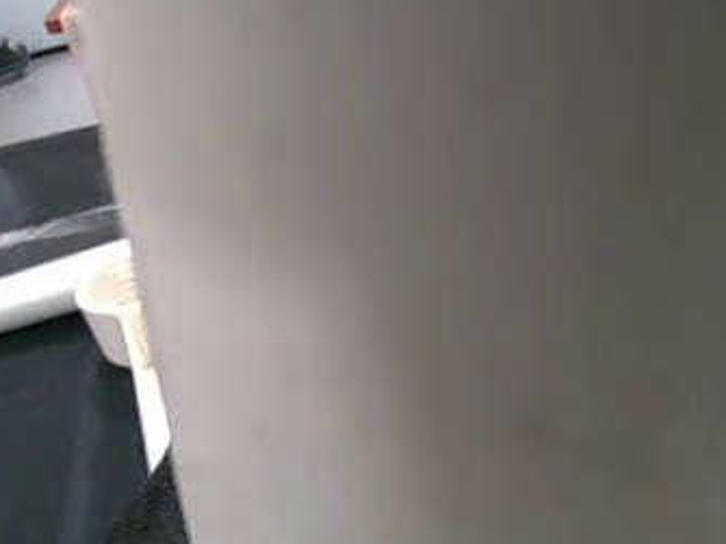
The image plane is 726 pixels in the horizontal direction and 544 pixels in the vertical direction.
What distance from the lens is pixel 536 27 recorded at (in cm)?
3.2

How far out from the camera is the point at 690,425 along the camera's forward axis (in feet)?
0.126

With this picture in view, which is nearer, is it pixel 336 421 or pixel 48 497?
pixel 336 421

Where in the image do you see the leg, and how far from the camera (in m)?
(564, 219), 0.034 m

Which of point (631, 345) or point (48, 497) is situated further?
point (48, 497)

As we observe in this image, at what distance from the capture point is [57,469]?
40.2cm

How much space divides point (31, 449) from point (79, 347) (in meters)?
0.079

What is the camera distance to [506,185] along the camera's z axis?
0.110 feet

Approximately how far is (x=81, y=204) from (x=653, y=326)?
0.646 m

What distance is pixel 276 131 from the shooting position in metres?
0.036

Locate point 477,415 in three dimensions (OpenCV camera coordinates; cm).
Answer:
(0.5, 0.6, 3.8)

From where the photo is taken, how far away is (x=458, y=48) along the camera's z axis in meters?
0.032

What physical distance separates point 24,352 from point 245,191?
49.1 centimetres

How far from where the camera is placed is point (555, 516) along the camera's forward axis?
0.039 metres

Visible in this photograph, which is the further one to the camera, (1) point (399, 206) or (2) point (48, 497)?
(2) point (48, 497)

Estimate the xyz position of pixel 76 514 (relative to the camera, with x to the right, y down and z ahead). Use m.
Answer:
(-0.122, 0.104, 0.375)

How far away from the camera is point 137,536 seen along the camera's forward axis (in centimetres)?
7.4
